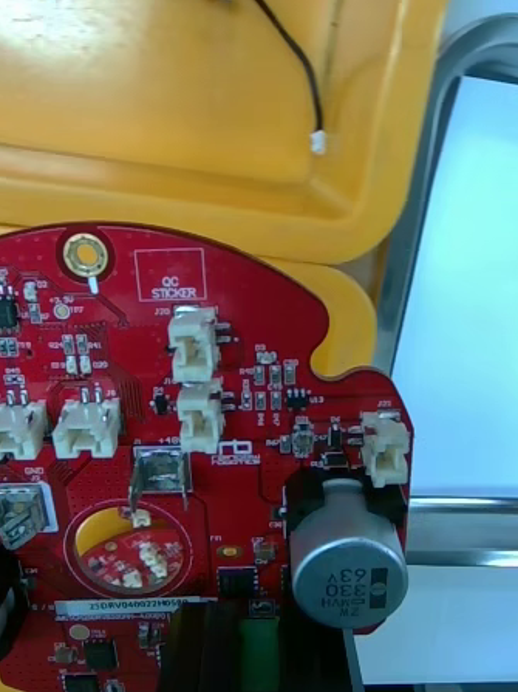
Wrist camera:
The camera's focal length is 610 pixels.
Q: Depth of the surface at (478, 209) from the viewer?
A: Looks like 11.0 inches.
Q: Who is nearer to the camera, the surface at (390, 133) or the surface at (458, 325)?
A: The surface at (390, 133) is closer.
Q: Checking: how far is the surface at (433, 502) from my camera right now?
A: Estimated at 13.1 inches.
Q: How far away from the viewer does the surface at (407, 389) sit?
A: About 12.1 inches.
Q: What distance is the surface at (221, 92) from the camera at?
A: It's about 9.8 inches away.
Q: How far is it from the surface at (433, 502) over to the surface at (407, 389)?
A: I'd say 2.8 inches.
